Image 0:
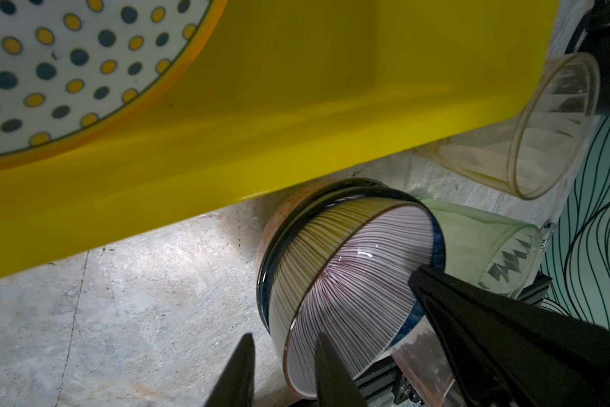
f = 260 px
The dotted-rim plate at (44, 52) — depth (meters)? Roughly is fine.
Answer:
0.09 meters
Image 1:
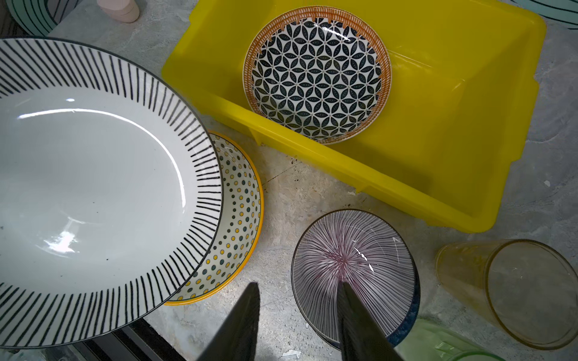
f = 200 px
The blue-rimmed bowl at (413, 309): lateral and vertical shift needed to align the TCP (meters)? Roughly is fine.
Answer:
right by 0.11 meters / down by 0.09 meters
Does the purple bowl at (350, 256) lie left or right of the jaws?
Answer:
right
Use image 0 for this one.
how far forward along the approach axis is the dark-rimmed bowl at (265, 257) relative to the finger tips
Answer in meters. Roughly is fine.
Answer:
0.05 meters
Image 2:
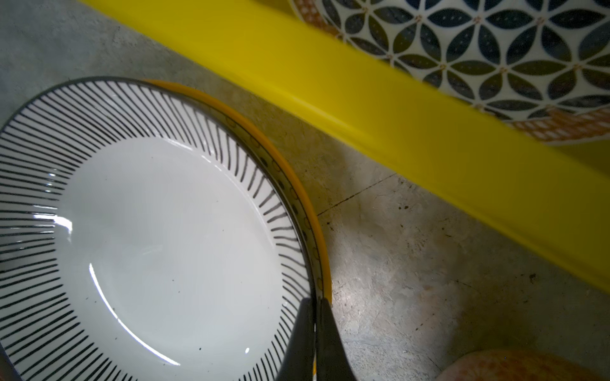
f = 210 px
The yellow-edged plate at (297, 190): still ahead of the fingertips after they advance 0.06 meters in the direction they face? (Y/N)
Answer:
N
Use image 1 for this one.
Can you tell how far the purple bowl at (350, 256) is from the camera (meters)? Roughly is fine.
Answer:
0.23 meters
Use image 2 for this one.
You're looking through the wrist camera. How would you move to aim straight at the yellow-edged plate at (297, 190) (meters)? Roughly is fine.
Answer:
left by 0.01 meters / up by 0.04 meters
